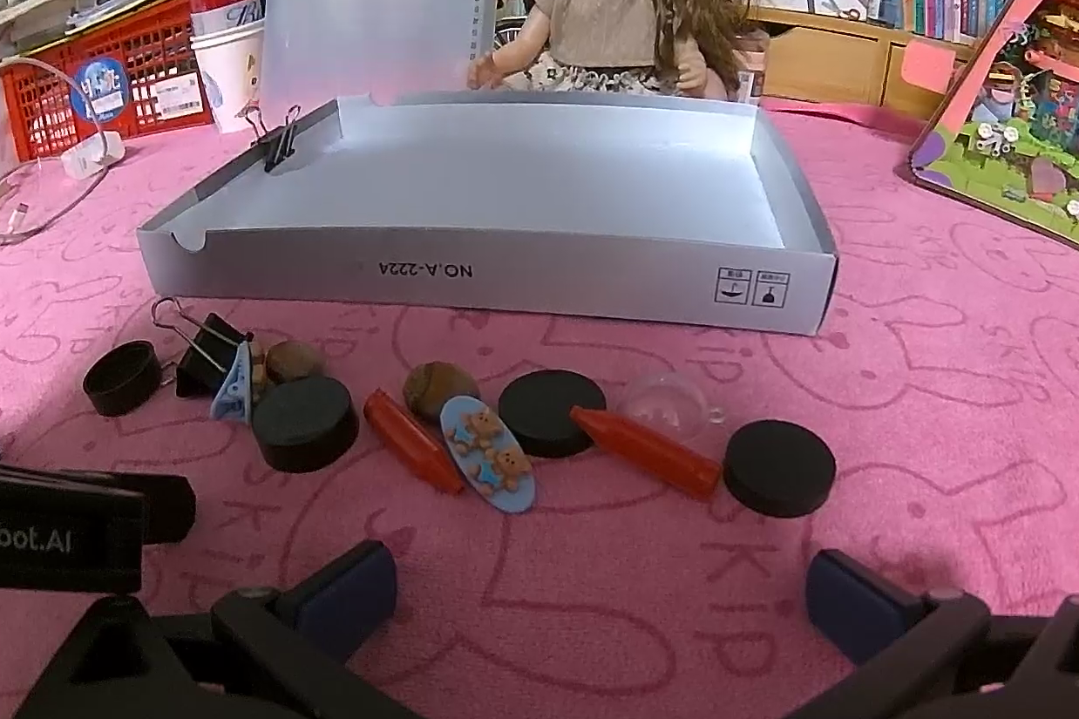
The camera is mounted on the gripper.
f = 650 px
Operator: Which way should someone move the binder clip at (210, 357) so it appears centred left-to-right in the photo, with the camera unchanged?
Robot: right
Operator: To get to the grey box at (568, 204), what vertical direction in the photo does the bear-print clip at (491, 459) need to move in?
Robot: up
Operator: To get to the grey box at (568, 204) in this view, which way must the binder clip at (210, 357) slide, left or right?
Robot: right
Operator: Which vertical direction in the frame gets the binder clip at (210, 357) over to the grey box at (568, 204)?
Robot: up
